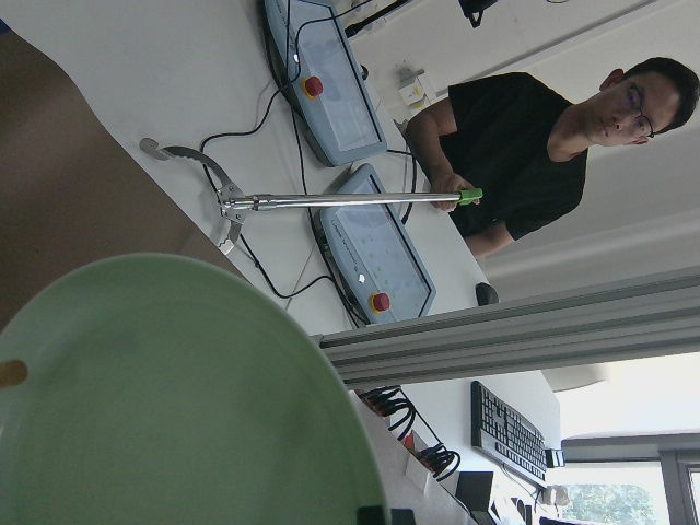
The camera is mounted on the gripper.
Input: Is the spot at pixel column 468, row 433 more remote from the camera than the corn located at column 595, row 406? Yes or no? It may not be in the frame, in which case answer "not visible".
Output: not visible
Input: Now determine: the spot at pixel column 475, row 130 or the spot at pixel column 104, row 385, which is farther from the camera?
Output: spot at pixel column 475, row 130
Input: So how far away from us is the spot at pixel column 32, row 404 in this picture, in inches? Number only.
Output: 8.2
